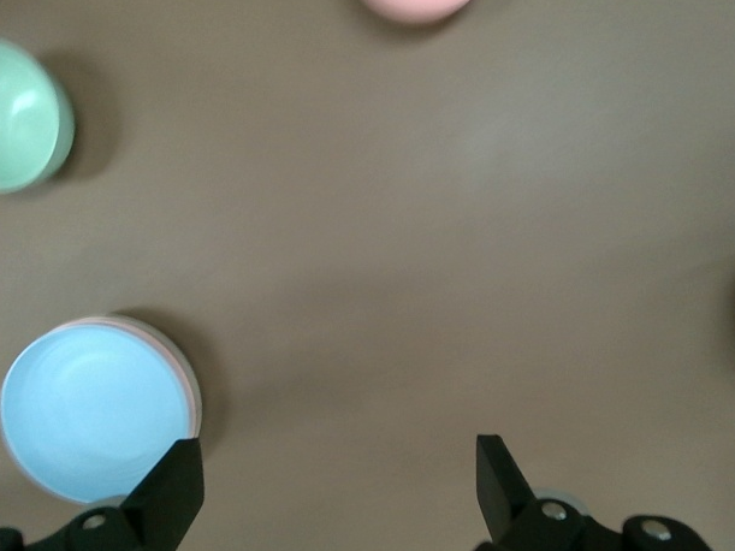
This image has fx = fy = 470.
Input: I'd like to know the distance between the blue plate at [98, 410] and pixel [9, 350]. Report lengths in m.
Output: ~0.137 m
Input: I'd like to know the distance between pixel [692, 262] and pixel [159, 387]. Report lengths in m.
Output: ~0.561 m
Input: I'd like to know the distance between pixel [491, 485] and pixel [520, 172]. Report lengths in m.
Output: ~0.389 m
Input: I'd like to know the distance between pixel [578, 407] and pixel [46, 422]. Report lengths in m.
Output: ~0.567 m
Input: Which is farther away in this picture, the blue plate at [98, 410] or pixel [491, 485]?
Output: the blue plate at [98, 410]
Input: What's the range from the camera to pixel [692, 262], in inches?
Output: ~18.1 in
